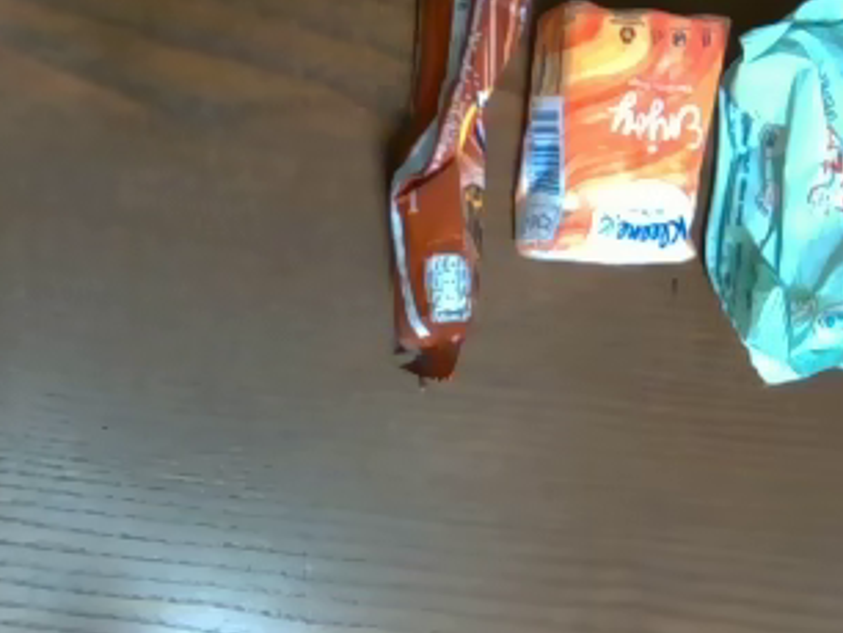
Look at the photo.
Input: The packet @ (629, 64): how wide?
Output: approximately 5.3 centimetres
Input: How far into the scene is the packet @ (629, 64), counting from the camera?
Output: approximately 25.7 centimetres
